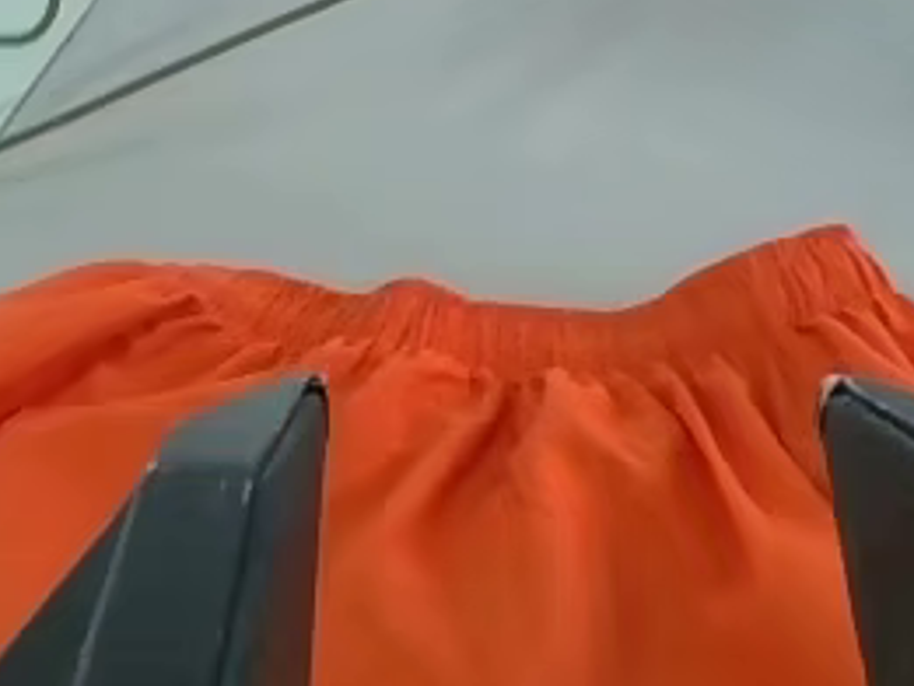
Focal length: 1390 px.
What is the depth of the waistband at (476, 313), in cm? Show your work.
Actual size ≈ 18.3 cm
Endpoints: (232, 328), (889, 288)
Size in pixels = √((889 − 232)² + (328 − 288)²) = 658 px
Distance = focal length × actual size / size in pixels = 1390 × 18.3 / 658 = 38.7 cm
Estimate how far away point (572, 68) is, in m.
0.524
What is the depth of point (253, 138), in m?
0.518
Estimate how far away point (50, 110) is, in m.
0.553
